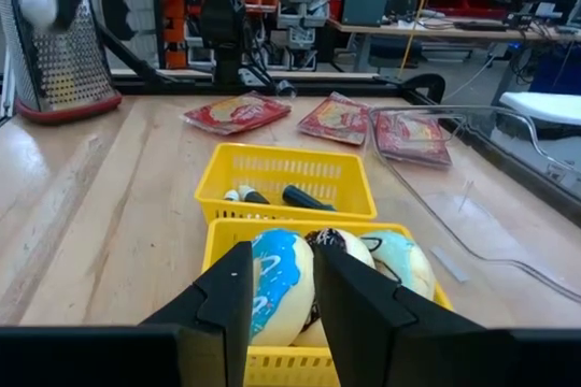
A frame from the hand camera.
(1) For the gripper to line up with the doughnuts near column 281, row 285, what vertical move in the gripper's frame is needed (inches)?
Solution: 2.4 in down
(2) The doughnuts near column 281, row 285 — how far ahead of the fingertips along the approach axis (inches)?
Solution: approximately 2.9 in
